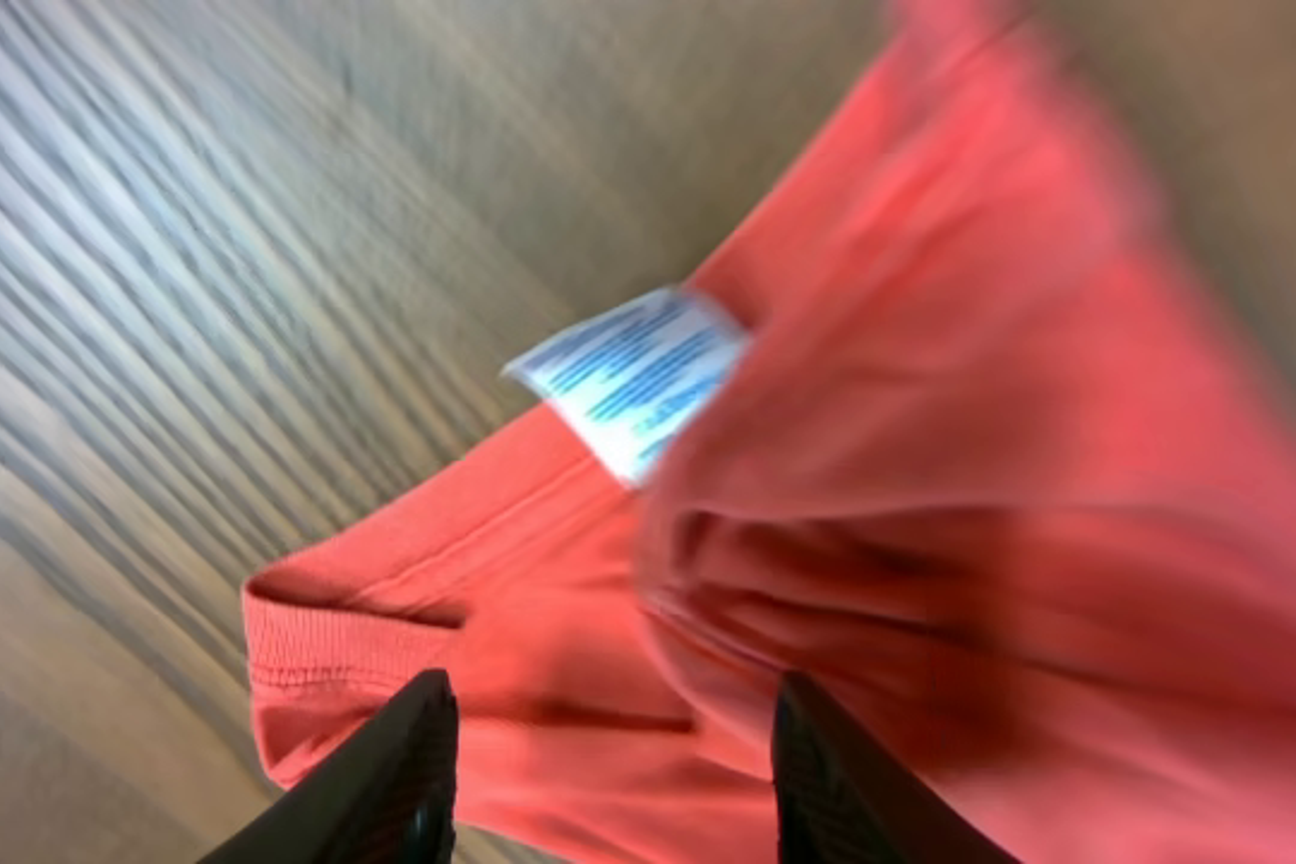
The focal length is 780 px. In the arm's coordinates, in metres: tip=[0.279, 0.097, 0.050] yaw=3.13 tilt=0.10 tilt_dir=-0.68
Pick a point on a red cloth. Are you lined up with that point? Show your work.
Red cloth: at (994, 514)
Going straight down, the gripper lands at: (639, 502)
Error right in the image ≈ 0.066 m
Error up in the image ≈ -0.001 m
Image right, in the arm's axes = (cos(yaw), sin(yaw)) = (cos(3.13), sin(3.13)) = (-1.000, 0.012)
Image up, in the arm's axes = (-sin(yaw), cos(yaw)) = (-0.012, -1.000)
Move = error right * image right + error up * image up = 0.066 * (-1.000, 0.012) + (-0.001) * (-0.012, -1.000) = (-0.066, 0.002) m
Goal = tip + move = (0.279, 0.097) + (-0.066, 0.002) = (0.213, 0.099) m
Distance to move = sqrt((-0.066)^2 + 0.002^2) = 0.066 m
Lined up (within 0.02 m)? 0.066 >= 0.02, so no
